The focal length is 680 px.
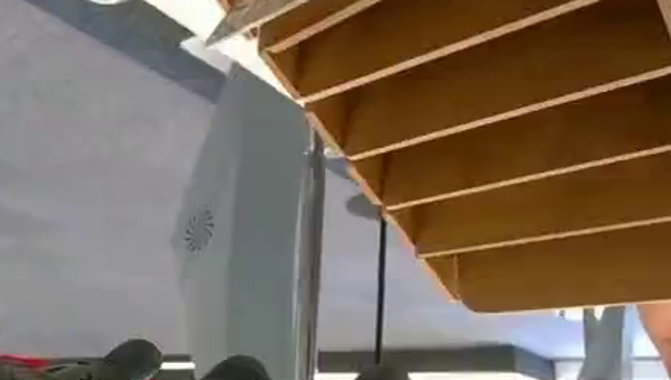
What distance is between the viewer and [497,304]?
0.268m

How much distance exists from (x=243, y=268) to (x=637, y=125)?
3.896 ft

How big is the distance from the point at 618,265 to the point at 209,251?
119.3cm

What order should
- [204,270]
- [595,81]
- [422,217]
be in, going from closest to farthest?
[595,81] < [422,217] < [204,270]

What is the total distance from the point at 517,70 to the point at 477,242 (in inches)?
2.60

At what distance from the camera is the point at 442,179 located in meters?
0.236

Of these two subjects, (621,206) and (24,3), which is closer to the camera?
(621,206)

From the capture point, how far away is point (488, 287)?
0.272 metres

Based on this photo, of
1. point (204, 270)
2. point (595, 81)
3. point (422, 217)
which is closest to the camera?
point (595, 81)

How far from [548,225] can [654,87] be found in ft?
0.168

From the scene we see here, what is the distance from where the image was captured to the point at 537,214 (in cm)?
23.8

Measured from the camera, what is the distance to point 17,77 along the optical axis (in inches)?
73.86

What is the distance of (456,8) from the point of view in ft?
0.641

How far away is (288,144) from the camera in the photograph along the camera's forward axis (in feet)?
4.966

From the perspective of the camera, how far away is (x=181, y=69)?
184.8cm

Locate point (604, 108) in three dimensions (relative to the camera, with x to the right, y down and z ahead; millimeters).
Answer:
(77, -23, 215)

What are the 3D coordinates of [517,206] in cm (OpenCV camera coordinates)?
(6.0, 0.6, 24.3)

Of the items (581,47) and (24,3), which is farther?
(24,3)

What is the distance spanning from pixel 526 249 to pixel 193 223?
1.250 m

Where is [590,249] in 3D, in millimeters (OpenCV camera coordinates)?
(87, 21, 252)

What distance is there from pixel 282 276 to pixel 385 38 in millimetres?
1247

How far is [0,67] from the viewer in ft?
5.989

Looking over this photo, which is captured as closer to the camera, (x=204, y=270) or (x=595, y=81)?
(x=595, y=81)
